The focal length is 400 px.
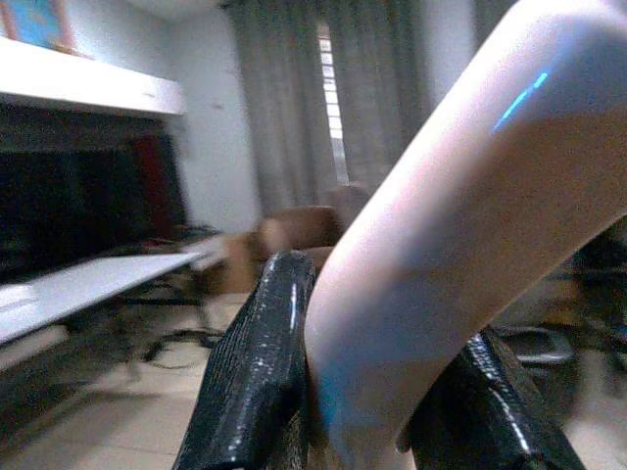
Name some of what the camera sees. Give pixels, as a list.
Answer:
- table [88, 285]

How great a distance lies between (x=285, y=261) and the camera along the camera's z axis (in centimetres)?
8.0

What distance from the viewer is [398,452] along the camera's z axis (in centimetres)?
7.8

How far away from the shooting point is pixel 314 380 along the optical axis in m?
0.06

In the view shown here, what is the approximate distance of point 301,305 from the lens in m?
0.07

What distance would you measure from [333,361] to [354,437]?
1.5 cm

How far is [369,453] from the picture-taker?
67 mm

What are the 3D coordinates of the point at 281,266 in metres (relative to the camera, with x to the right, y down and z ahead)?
(-0.006, 0.007, 0.078)

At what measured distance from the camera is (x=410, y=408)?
0.205ft

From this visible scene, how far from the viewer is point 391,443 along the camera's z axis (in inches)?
2.62

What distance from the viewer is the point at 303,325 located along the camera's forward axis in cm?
6.5

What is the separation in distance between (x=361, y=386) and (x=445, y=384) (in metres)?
0.01

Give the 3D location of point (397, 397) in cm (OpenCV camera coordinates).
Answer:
(1.3, 2.5, 6.1)
